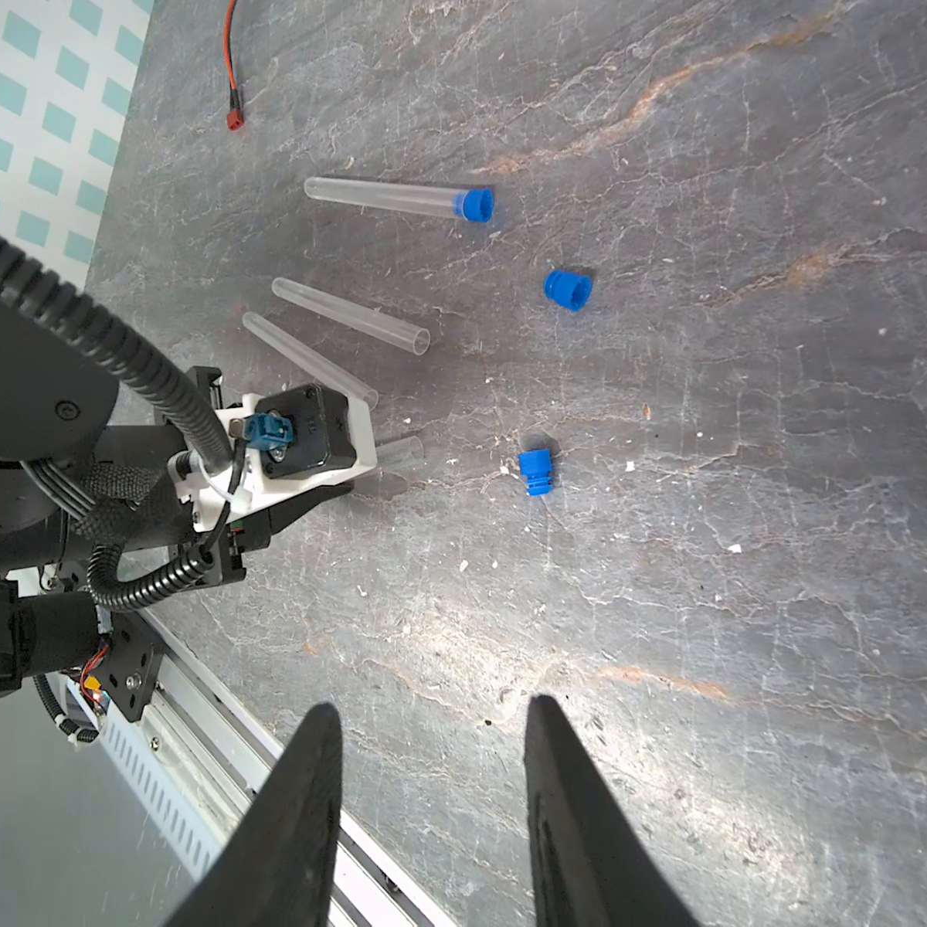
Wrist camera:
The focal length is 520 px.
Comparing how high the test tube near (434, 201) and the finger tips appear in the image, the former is higher.
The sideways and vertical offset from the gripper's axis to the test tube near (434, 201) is 0.3 cm to the right and 7.2 cm up.
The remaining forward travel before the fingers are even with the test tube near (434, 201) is 29.2 cm.
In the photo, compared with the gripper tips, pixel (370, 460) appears higher.
